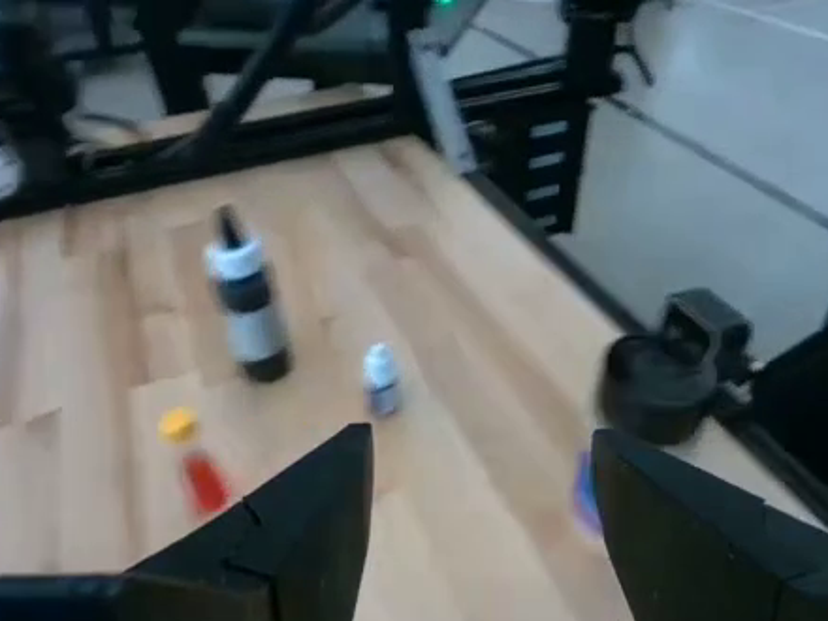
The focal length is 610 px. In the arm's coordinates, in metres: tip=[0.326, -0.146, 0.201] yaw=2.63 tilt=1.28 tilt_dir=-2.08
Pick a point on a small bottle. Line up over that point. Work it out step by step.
Small bottle: pixel (381, 379)
Going straight down, the gripper lands: below the image
Offset right in the image ≈ -0.041 m
Offset up in the image ≈ 0.195 m
Image right, in the arm's axes = (cos(yaw), sin(yaw)) = (cos(2.63), sin(2.63)) = (-0.872, 0.490)
Image up, in the arm's axes = (-sin(yaw), cos(yaw)) = (-0.490, -0.872)
Move = offset right · image right + offset up · image up = -0.041 · (-0.872, 0.490) + 0.195 · (-0.490, -0.872) = (-0.060, -0.190) m
New position = tip + move = (0.326, -0.146) + (-0.060, -0.190) = (0.266, -0.336) m
Length of the move = √((-0.060)² + (-0.190)²) = 0.199 m
Lined up before the move (within 0.02 m)? 0.199 ≥ 0.02, so no
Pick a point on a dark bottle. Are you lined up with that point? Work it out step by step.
Dark bottle: pixel (251, 311)
Going straight down, the gripper lands: below the image
Offset right in the image ≈ -0.116 m
Offset up in the image ≈ 0.221 m
Image right, in the arm's axes = (cos(yaw), sin(yaw)) = (cos(2.63), sin(2.63)) = (-0.872, 0.490)
Image up, in the arm's axes = (-sin(yaw), cos(yaw)) = (-0.490, -0.872)
Move = offset right · image right + offset up · image up = -0.116 · (-0.872, 0.490) + 0.221 · (-0.490, -0.872) = (-0.007, -0.250) m
New position = tip + move = (0.326, -0.146) + (-0.007, -0.250) = (0.319, -0.396) m
Length of the move = √((-0.007)² + (-0.250)²) = 0.250 m
Lined up (within 0.02 m)? 0.250 ≥ 0.02, so no
